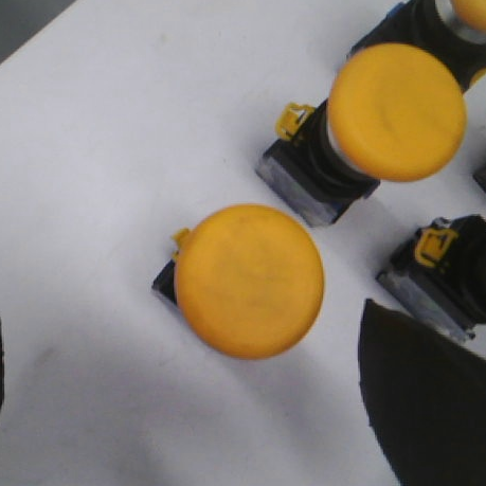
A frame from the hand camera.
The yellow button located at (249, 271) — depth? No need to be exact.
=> 13 cm or so.
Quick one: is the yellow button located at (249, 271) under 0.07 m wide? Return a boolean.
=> True
